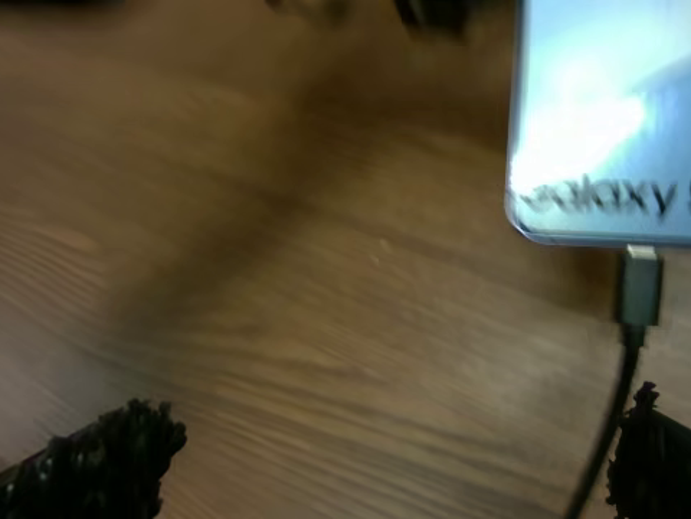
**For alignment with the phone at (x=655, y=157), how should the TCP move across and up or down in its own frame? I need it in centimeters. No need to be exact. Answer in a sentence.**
The sideways and vertical offset from the gripper's axis to the phone at (x=655, y=157) is 7 centimeters right and 4 centimeters up.

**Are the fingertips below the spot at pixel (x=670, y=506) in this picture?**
No.

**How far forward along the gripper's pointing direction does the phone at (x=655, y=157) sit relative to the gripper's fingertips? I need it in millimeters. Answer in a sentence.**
Along where the gripper points, the separation between its tips and the phone at (x=655, y=157) is 54 millimeters.

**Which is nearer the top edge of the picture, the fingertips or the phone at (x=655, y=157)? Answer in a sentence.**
The phone at (x=655, y=157) is closer to the top edge than the fingertips.

